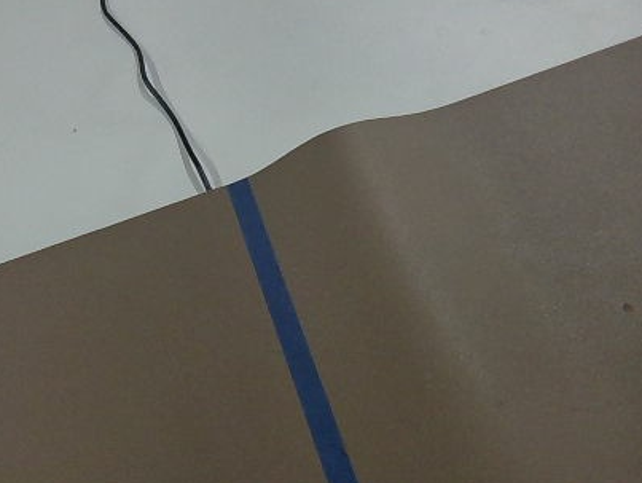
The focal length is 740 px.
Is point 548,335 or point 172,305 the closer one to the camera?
point 548,335

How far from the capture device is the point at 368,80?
0.50m

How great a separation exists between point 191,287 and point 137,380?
4.5 cm

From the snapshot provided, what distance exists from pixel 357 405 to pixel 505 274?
7.8 cm

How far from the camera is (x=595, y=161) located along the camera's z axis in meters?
0.32

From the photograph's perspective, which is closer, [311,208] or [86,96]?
[311,208]

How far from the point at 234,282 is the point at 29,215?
227 millimetres

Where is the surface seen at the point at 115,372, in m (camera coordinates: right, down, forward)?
(-0.083, 0.053, 0.294)

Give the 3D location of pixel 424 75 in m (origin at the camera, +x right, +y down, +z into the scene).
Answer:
(0.067, -0.107, 0.492)

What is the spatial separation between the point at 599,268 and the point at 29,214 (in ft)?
1.14

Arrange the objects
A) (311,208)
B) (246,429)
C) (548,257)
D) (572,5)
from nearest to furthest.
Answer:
(246,429) < (548,257) < (311,208) < (572,5)

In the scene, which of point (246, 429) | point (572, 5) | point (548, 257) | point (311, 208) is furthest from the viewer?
point (572, 5)

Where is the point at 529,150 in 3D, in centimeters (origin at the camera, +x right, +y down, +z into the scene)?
(8.8, -3.8, 32.4)

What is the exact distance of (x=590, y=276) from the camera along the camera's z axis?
29.1 cm

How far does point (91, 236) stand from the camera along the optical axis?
32.9 cm

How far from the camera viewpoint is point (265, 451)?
0.885ft

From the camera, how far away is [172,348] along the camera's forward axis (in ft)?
0.97

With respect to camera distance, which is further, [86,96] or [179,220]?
[86,96]

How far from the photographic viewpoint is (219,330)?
0.977 ft

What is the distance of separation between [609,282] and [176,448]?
0.18m

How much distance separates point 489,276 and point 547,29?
0.27m

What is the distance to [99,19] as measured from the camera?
56.2 centimetres

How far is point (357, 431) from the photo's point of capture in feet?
0.88
